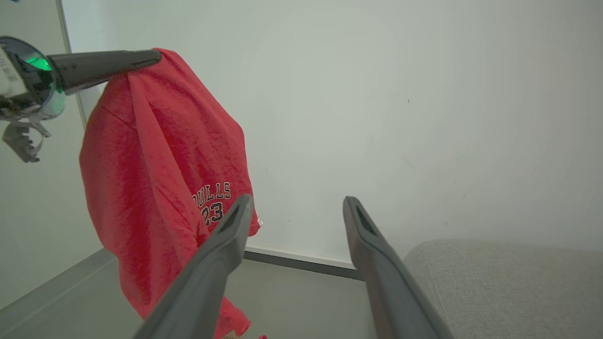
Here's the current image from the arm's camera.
farther from camera: point column 403, row 319 than point column 519, row 242? (yes/no)

no

What depth would a depth sensor at the camera report for point column 503, row 149? Answer in millimetres. Number only.

560

Tell me how far into the scene point column 93, row 301 sits, measured from the camera. Answer in millimetres. Number only.

727

Please verify whether the lens is less than 470 millimeters from point column 394, row 179. (yes/no)

no

Give me the depth of point column 408, row 30. Answer in millimetres. Number only.

537

